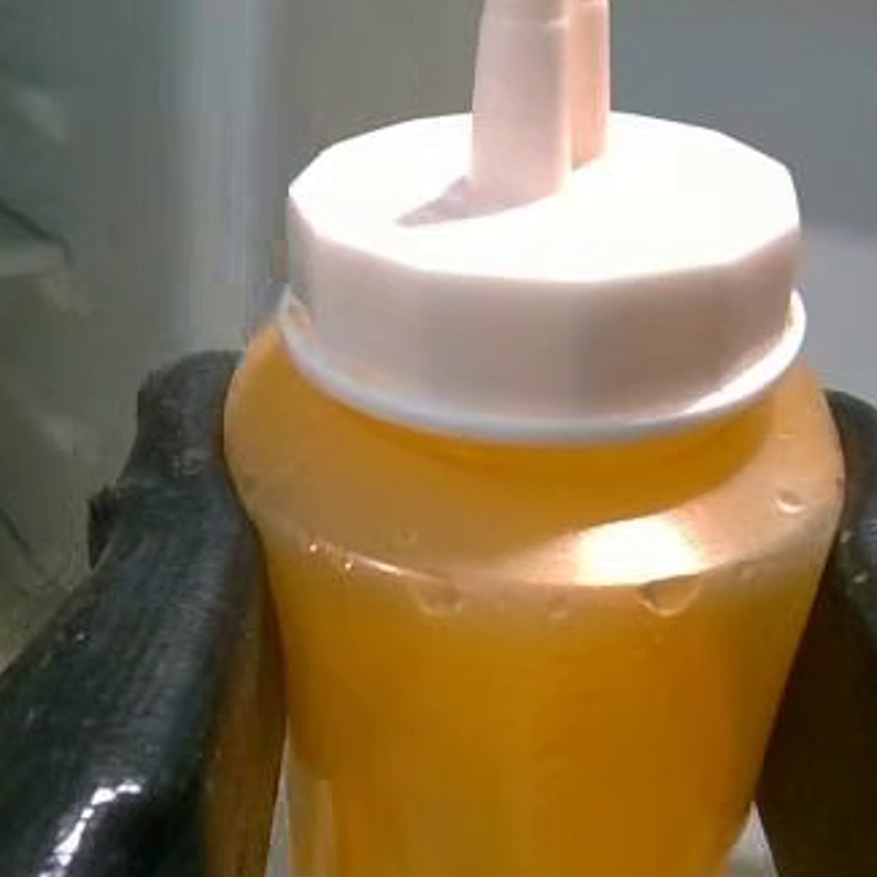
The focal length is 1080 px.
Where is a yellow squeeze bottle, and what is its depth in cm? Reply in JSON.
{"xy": [535, 446], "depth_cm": 6.1}
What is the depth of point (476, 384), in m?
0.061
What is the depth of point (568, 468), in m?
0.063
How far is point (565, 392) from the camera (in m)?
0.061
